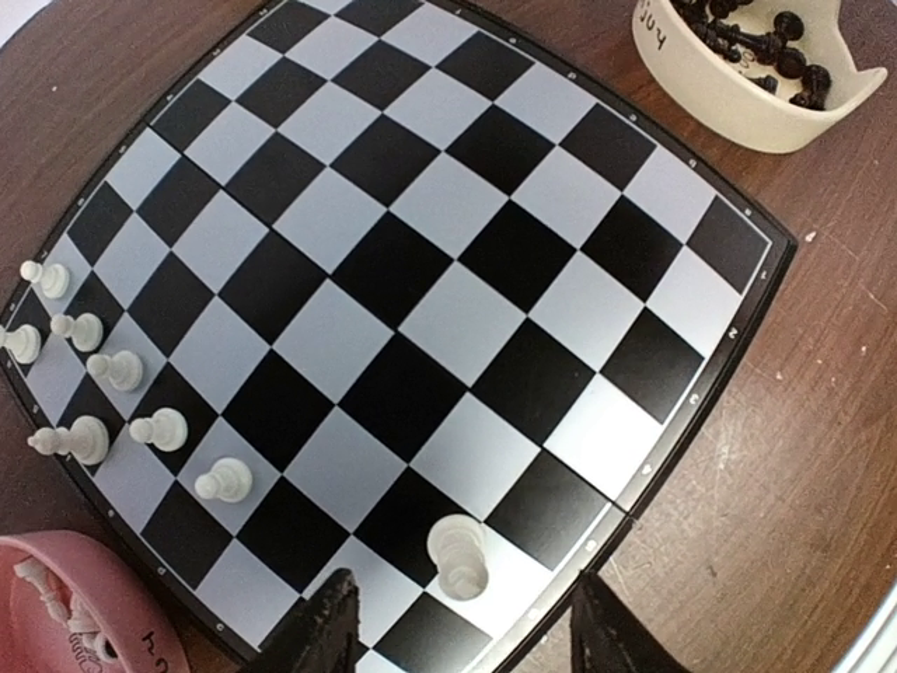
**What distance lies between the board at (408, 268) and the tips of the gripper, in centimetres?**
about 10.8 cm

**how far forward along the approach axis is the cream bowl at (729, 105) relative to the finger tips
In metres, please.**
about 0.141 m

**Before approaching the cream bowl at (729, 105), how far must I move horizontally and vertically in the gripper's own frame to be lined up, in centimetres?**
right 12.0 cm, then up 11.7 cm

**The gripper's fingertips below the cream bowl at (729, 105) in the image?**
yep

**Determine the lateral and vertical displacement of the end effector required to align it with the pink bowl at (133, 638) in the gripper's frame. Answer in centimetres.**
left 12.7 cm, then down 6.7 cm

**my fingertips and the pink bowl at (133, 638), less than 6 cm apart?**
nope

